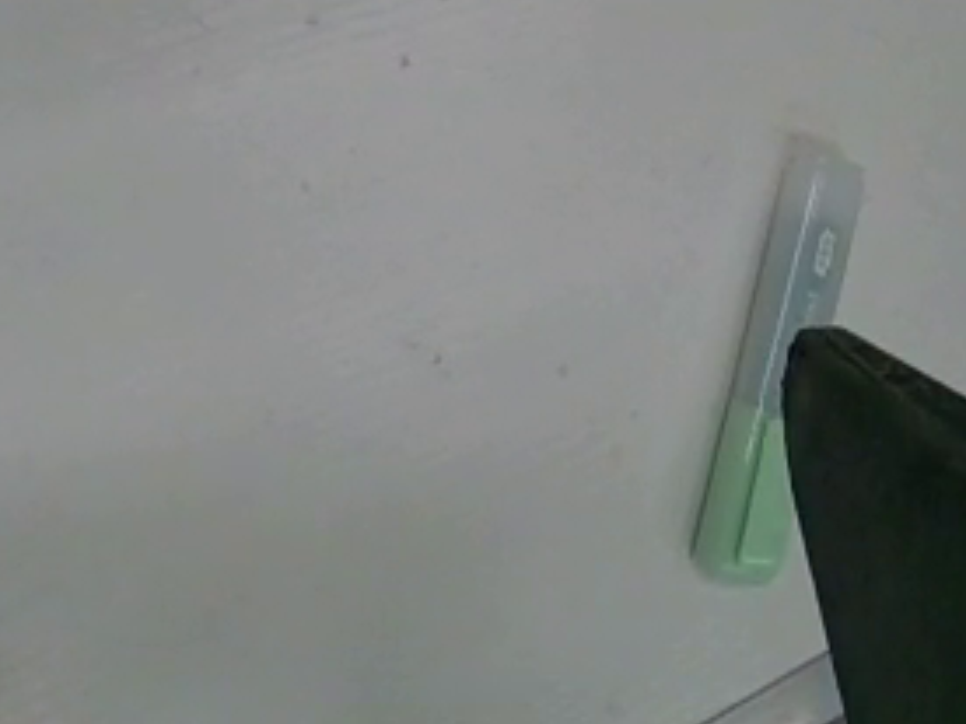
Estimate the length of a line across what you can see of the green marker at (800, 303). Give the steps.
Real size ≈ 12.0 cm
Opposite edges: (733, 583), (837, 151)
Apparent size = sqrt((837 - 733)^2 + (583 - 151)^2) = 444 px
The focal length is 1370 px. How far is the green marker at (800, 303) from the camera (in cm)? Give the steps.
Distance from the camera = focal length * real size / apparent size = 1370 * 12.0 / 444 = 37.0 cm
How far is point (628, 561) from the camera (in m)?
0.36
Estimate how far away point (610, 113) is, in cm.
35.7
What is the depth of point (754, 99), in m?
0.38
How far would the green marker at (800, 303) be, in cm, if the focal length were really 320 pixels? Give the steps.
Distance from the camera = focal length * real size / apparent size = 320 * 12.0 / 444 = 8.6 cm
